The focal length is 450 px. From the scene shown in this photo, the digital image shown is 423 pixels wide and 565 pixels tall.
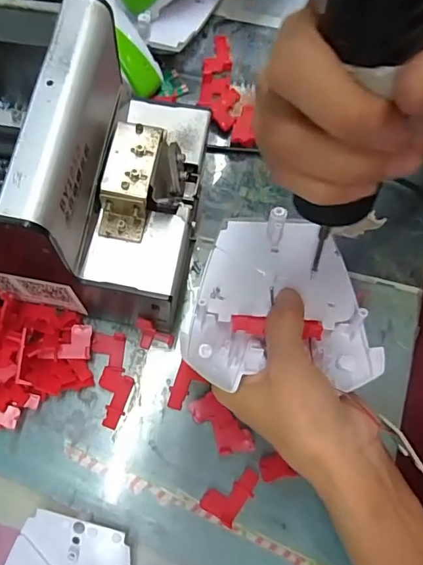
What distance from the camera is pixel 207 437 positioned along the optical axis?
29.5 cm

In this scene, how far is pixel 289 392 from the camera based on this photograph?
228 millimetres

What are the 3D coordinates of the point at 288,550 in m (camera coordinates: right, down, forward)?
(0.045, 0.168, 0.279)

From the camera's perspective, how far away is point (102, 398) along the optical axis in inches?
11.68

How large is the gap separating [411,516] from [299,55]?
0.714 feet

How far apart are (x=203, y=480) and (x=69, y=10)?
27.5 cm

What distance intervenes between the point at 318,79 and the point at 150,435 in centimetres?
22.9

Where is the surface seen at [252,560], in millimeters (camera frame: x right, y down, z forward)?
(24, 174, 275)

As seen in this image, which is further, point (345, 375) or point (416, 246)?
point (416, 246)

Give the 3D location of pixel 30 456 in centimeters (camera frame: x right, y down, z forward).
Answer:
(-12.3, 11.8, 27.8)

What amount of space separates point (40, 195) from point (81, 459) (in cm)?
18.3

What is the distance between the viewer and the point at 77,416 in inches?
11.47

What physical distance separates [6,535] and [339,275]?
26.2 cm

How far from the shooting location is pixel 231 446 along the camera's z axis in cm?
28.9

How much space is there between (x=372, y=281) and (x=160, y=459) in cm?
19.5

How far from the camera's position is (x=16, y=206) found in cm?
18.2

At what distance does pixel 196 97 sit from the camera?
0.39m

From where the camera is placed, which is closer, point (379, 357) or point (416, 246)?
point (379, 357)

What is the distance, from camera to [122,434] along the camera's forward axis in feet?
0.95

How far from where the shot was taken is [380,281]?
34.6 centimetres
